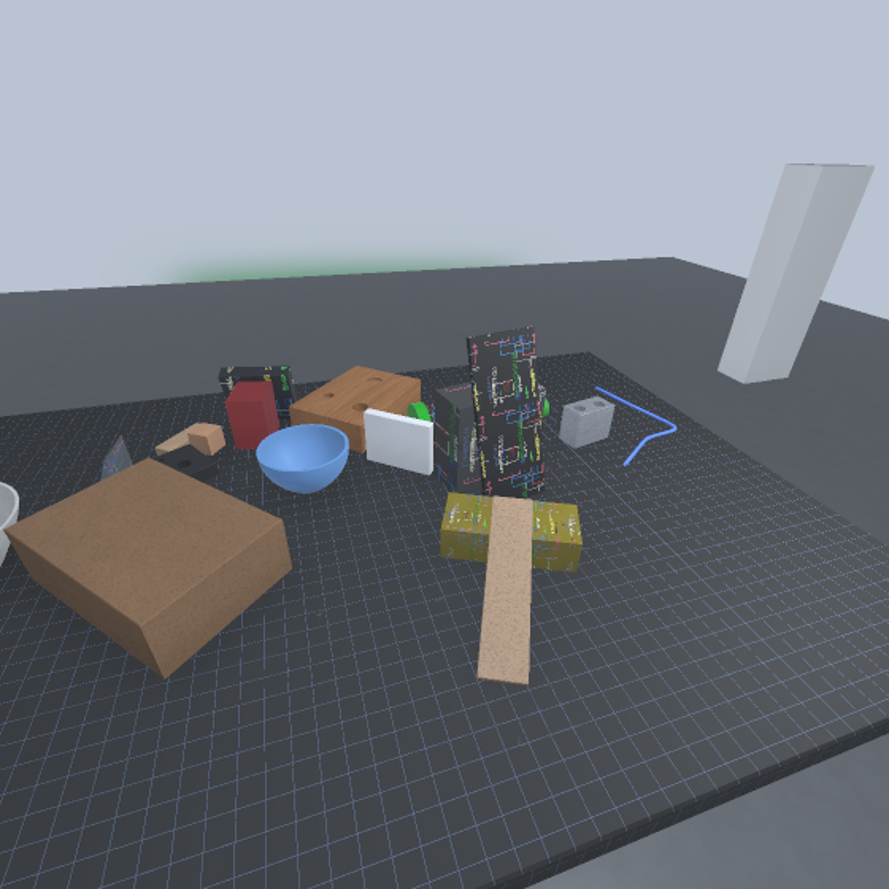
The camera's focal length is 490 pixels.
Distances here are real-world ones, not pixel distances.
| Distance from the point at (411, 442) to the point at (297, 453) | 149 millimeters |
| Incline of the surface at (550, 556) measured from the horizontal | 90° |
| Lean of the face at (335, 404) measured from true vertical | 87° |
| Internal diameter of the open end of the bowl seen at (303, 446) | 98 millimeters |
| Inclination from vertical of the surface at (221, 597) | 0° |
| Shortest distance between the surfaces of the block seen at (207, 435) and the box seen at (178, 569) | 102 millimeters |
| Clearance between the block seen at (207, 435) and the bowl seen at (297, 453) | 101 millimeters |
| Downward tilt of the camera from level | 32° |
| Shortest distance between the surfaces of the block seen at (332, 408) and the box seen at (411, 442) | 14 millimeters |
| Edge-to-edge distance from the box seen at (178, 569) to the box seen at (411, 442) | 193 millimeters |
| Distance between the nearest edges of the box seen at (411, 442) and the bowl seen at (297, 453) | 30 millimeters |
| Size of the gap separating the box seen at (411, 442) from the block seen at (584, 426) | 199 millimeters |
